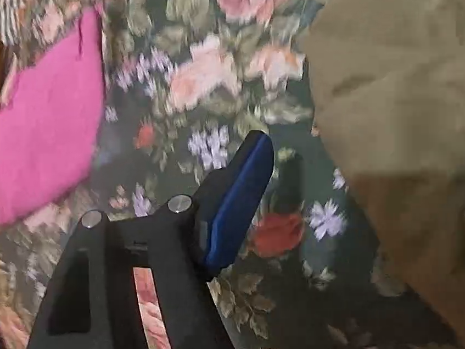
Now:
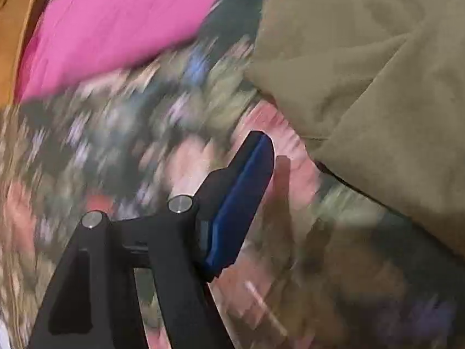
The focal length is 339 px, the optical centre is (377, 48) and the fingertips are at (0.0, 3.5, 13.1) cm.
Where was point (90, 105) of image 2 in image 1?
[37, 241]
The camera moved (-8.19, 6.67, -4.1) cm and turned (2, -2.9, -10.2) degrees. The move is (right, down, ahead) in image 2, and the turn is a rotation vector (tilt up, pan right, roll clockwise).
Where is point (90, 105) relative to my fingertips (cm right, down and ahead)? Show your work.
Match in image 1: (37, 241)
Lens distortion: too large to triangulate
Depth by eye ≈ 17.0 cm
Right of the camera ≈ -20.2 cm
Down from the camera ≈ 4.0 cm
Offset = (right, down, depth) - fingertips = (-20.2, 4.0, 17.0) - (0.0, 3.5, 13.1) = (-20.2, 0.5, 3.9) cm
If I closed now, would that point be between the fingertips? no
